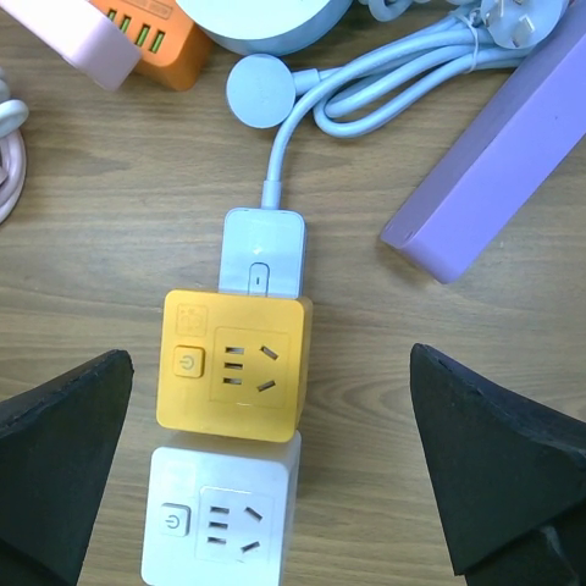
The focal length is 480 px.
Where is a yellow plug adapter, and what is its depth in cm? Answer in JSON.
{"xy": [232, 369], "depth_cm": 19.6}
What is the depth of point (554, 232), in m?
0.264
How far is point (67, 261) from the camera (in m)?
0.298
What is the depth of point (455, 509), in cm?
10.9
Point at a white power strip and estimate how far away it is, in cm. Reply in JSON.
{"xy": [222, 493], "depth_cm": 19.6}
